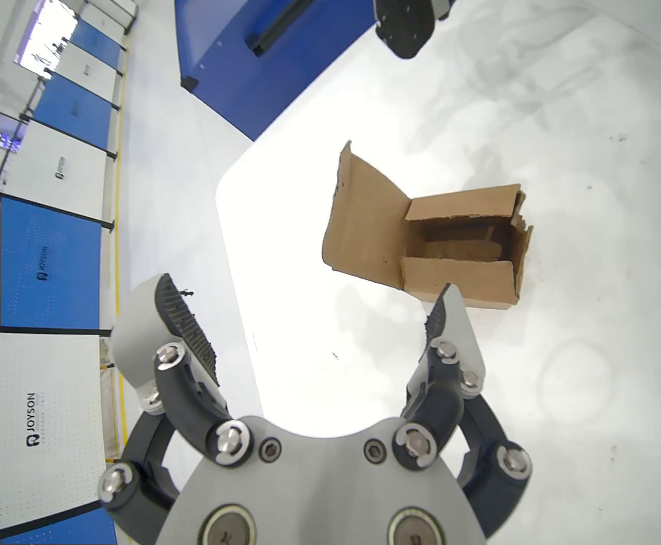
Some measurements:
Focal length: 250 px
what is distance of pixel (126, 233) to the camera 270.9 centimetres
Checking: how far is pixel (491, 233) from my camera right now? 23.4 centimetres
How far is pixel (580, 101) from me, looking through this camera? 21.4 centimetres
